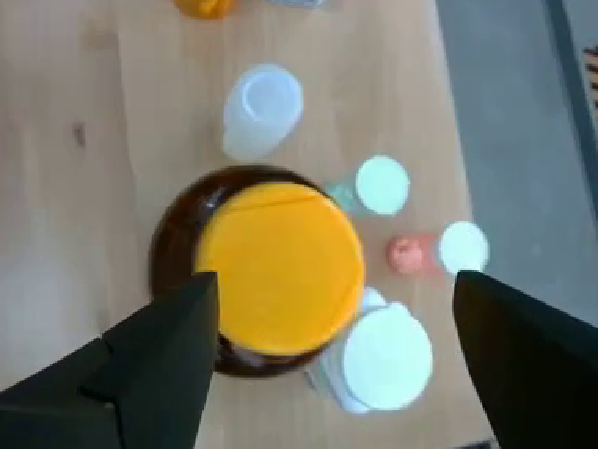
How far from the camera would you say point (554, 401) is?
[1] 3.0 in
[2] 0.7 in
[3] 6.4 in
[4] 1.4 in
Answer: [1] 3.0 in
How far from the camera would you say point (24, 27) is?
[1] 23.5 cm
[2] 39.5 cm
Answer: [2] 39.5 cm
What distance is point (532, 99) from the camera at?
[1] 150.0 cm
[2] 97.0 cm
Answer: [1] 150.0 cm
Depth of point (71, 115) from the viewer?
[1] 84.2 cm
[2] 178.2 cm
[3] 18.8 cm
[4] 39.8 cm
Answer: [4] 39.8 cm
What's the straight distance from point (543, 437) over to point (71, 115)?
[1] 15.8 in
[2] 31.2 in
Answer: [1] 15.8 in
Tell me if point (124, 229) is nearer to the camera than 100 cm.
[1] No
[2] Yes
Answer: [2] Yes
